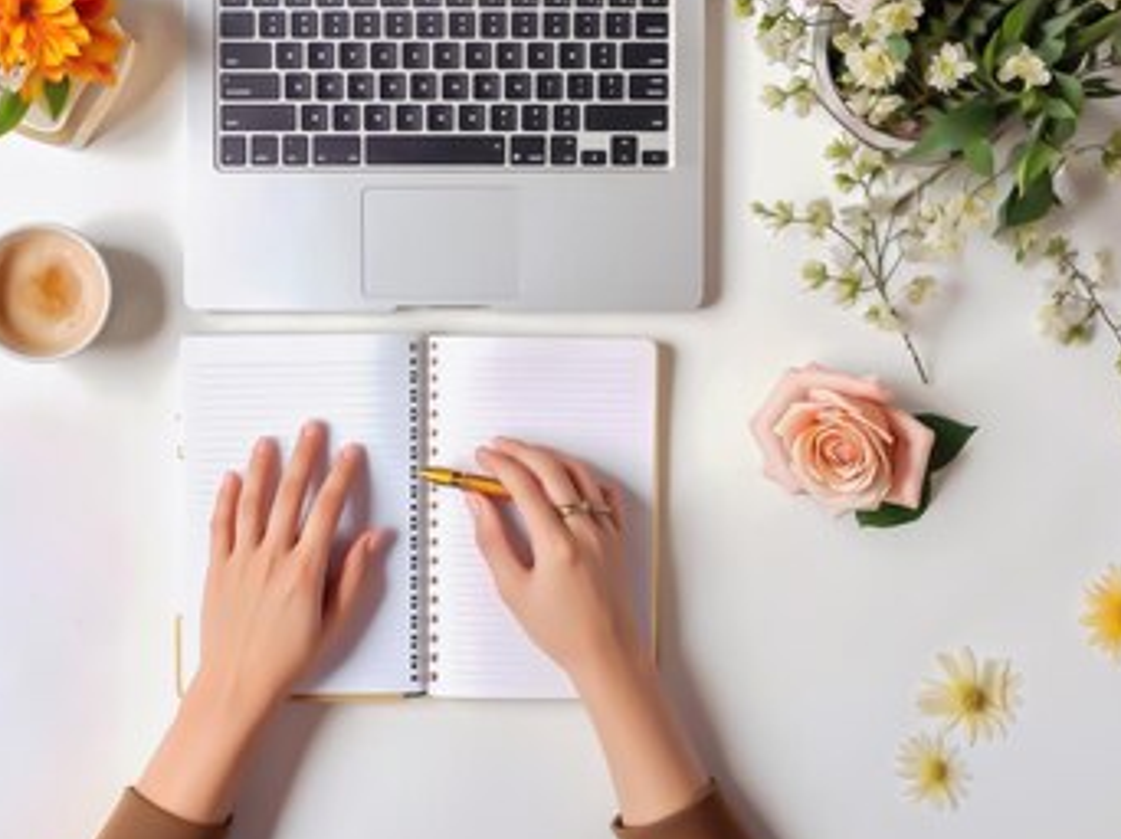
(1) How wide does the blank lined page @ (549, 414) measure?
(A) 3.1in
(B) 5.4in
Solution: (B)
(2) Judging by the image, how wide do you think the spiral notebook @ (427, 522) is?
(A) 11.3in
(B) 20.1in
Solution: (A)
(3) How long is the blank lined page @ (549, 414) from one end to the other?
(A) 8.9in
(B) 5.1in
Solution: (A)
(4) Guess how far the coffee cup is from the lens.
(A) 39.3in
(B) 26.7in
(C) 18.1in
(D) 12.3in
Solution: (A)
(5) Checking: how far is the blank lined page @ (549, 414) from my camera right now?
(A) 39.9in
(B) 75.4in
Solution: (A)
